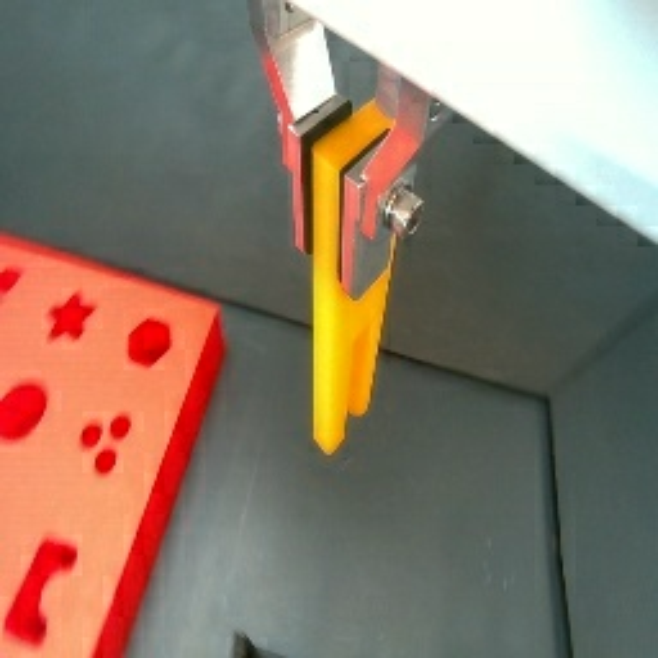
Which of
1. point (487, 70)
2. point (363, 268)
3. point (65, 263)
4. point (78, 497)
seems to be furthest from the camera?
point (65, 263)

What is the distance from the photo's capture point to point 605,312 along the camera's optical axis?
0.350 meters

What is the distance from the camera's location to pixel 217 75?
364 millimetres

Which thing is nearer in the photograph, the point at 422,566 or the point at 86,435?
the point at 86,435

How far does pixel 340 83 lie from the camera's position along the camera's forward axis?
351mm

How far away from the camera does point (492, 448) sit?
35.6 centimetres

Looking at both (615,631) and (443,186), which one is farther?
(443,186)

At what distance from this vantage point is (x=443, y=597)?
0.989ft

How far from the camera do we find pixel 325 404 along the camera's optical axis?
8.34 inches

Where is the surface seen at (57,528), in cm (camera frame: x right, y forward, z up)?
(-17.2, 25.9, -9.8)

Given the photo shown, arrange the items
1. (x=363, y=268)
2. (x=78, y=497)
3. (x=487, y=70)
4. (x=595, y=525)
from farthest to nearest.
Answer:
(x=595, y=525) > (x=78, y=497) > (x=363, y=268) > (x=487, y=70)

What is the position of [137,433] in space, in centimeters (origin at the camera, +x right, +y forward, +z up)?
(-13.4, 29.1, -5.7)

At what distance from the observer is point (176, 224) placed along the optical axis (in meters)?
0.395

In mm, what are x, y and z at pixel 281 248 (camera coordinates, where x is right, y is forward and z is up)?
(-38, 383, 58)

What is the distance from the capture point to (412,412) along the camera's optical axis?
1.205 feet

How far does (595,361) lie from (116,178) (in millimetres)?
470

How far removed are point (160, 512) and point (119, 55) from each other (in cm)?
31.4

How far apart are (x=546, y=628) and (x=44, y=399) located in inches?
15.74

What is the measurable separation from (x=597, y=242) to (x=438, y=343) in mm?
147

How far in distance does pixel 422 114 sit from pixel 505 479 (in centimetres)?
31.1

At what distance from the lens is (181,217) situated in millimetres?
393

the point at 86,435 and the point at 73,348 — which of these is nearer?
the point at 86,435

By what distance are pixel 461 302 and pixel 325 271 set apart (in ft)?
0.815
